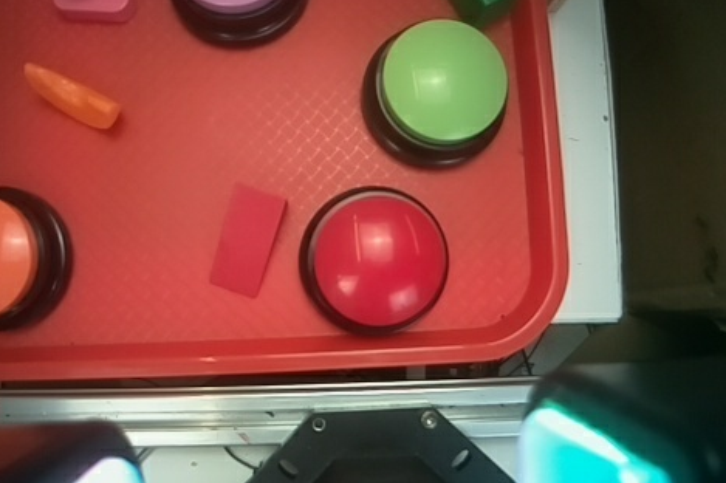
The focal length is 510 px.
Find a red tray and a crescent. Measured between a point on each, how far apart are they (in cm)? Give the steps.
Red tray: pixel (514, 277), depth: about 31.2 cm
Crescent: pixel (75, 96), depth: about 29.0 cm
Offset across the image: about 28.2 cm
Depth offset = 31.2 - 29.0 = 2.2 cm
Straight-line distance = sqrt(offset across the image^2 + depth offset^2) = sqrt(28.2^2 + 2.2^2) = 28.3 cm
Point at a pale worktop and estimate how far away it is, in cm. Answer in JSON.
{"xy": [585, 171], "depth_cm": 32.2}
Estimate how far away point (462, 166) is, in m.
0.315
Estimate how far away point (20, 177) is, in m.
0.304
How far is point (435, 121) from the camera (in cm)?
28.9
